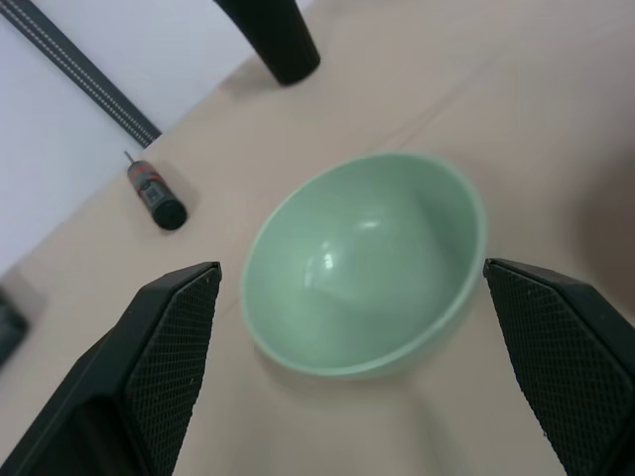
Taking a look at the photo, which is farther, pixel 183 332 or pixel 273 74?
pixel 273 74

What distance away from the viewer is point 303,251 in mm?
280

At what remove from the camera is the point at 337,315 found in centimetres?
25.0

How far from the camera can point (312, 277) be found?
0.277 m

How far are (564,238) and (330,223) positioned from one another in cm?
14.6

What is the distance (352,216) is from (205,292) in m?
0.206

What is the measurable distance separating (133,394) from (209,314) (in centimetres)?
3.7

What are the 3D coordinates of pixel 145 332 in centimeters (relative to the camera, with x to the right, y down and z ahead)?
(-2.8, 1.5, 6.4)

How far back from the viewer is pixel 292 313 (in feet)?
0.827

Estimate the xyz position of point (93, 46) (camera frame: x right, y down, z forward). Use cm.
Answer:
(-42.7, -37.3, 73.4)

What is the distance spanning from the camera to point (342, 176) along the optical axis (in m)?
0.280

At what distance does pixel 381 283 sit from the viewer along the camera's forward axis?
250 mm

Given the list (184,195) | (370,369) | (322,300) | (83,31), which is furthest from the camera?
(83,31)

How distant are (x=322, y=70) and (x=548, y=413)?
1.605ft

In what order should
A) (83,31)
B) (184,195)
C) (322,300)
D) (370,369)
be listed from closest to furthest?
(370,369) < (322,300) < (184,195) < (83,31)

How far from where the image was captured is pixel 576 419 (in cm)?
6.7

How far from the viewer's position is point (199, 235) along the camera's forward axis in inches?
16.26

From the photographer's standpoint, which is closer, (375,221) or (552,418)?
(552,418)

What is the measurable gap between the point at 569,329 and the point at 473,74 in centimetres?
33.1

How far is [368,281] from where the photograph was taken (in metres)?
0.256

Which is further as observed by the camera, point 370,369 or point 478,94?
point 478,94

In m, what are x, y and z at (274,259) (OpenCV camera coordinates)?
(-0.030, 0.012, 0.268)
